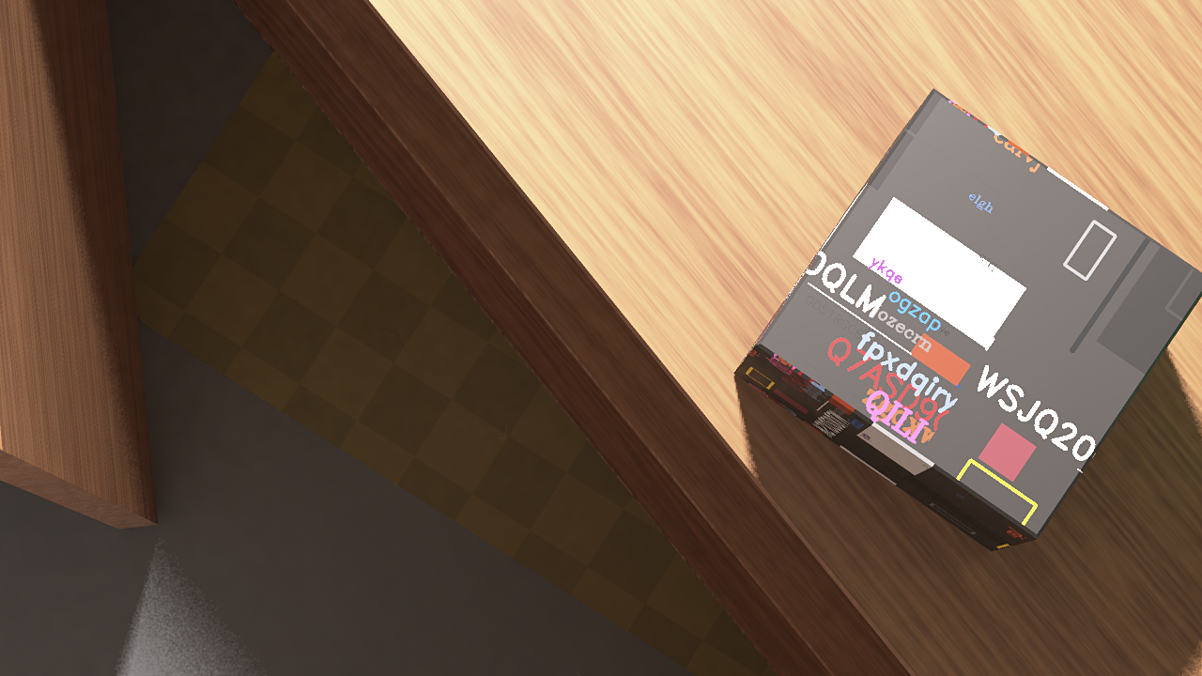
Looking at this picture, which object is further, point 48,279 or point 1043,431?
point 48,279

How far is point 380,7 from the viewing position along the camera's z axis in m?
0.865

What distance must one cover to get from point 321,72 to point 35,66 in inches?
10.08

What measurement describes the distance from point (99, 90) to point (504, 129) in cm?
37.4

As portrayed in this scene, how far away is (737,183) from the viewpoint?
0.864m

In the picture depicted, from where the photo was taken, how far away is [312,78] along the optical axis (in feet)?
4.145

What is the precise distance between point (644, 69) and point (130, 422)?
375 mm

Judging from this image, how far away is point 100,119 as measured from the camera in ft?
3.942

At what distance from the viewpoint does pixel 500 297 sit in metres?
1.258

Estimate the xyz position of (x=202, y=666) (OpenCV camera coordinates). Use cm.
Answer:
(-14.0, 11.6, 125.3)

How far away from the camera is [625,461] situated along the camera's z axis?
1.254 metres

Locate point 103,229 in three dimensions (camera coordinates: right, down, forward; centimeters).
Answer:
(-16.3, -3.6, 116.9)

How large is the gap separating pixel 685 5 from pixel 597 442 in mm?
405

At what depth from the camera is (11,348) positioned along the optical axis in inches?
35.12

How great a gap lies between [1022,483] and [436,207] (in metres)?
0.505

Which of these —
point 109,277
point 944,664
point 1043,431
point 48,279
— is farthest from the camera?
point 109,277

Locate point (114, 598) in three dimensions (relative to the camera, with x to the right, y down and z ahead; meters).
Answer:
(-0.172, 0.092, 1.254)

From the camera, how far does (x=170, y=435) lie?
1260 mm

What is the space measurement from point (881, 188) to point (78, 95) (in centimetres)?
41.5

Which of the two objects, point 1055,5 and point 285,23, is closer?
point 1055,5

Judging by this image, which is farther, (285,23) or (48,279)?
(285,23)

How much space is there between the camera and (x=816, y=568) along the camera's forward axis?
1054 millimetres

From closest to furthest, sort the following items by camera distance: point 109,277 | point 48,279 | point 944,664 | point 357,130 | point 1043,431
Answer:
point 1043,431
point 944,664
point 48,279
point 109,277
point 357,130
